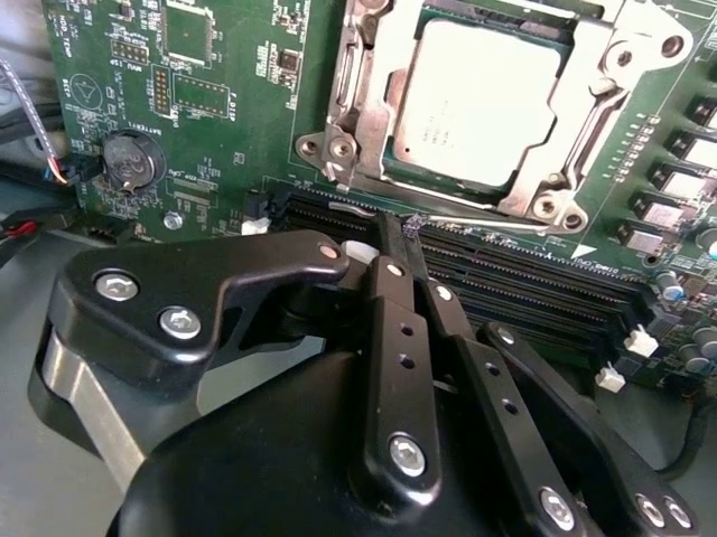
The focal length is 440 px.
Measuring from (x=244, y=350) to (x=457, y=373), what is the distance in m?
0.050

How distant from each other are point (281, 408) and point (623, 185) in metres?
0.130

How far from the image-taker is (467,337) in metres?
0.109

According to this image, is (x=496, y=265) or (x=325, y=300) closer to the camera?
(x=325, y=300)

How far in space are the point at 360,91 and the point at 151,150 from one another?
0.271ft

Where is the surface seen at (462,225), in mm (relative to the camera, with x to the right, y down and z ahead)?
(38, -15, 160)

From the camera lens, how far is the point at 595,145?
13.1cm

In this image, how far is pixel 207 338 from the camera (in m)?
0.072

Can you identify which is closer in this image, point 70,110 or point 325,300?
point 325,300

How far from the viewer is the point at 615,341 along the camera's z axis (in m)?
0.160

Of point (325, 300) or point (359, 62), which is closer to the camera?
point (325, 300)

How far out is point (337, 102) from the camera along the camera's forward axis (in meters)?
0.137

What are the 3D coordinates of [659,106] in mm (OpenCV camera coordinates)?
(87, -46, 127)

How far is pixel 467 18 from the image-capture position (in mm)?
120

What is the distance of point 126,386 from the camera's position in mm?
69

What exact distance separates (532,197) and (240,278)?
9.8cm

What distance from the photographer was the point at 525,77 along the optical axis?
12.3 cm

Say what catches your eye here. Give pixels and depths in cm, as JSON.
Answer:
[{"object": "cpu cover", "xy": [585, 112], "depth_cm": 12.6}, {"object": "green motherboard", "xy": [225, 101], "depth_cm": 15.1}, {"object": "coin battery", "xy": [129, 160], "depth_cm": 16.4}]
